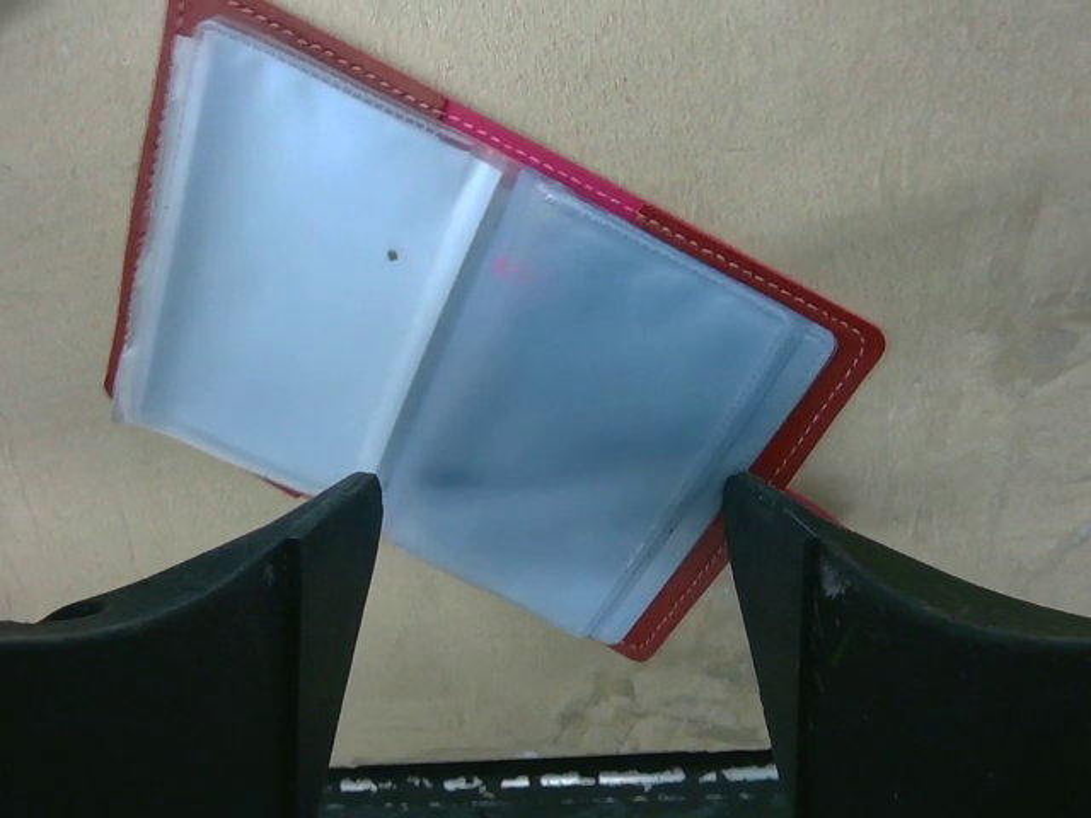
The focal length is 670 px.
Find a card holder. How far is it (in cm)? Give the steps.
Pixel: (372, 282)
Opposite edges: (139, 182), (718, 487)
Apparent size = √((718 - 139)² + (487 - 182)²) = 654 px
Physical size ≈ 15.1 cm
Depth = focal length × physical size / apparent size = 670 × 15.1 / 654 = 15.5 cm
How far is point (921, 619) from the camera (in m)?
0.07
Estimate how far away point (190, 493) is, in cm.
18.6
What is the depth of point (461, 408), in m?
0.15
